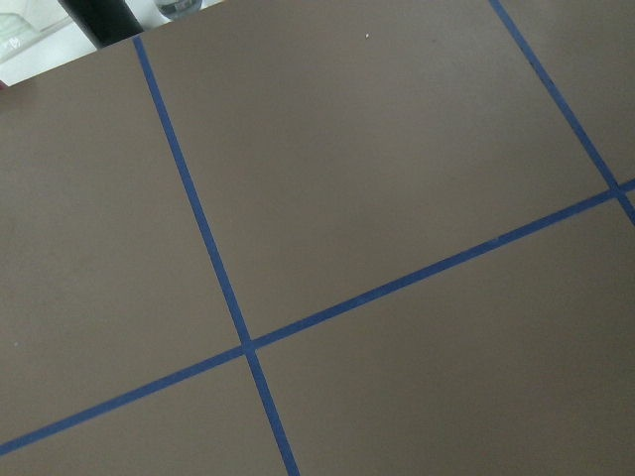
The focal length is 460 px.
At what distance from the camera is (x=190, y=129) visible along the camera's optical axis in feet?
1.694

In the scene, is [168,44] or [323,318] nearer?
[323,318]

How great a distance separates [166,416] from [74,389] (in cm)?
9.8

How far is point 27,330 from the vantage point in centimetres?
47.2

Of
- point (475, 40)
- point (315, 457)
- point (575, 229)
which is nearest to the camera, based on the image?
point (315, 457)

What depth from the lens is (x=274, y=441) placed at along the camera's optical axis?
426 millimetres

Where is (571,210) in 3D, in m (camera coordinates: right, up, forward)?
(0.253, 0.030, 0.460)

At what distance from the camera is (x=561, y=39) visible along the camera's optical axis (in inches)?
20.14

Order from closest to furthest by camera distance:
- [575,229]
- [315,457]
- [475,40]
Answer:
[315,457] → [575,229] → [475,40]

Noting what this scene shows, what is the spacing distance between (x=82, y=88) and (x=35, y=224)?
0.556ft

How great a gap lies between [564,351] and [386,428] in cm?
17.9

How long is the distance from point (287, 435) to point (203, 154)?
0.303 metres

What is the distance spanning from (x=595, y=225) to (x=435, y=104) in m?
0.204

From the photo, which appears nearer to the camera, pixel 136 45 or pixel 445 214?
pixel 445 214

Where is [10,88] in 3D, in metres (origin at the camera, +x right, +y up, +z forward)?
(-0.369, 0.183, 0.551)

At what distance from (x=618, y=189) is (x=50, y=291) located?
591mm

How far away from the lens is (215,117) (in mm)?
518

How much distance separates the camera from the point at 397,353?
43.7cm

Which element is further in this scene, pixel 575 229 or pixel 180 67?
pixel 180 67

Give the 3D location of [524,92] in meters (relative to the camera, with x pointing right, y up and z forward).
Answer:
(0.223, 0.160, 0.497)

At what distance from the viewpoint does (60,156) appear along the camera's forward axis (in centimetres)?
52.1

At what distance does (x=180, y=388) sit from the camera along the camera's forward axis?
1.457ft

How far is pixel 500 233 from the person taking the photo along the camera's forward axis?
45.9 cm
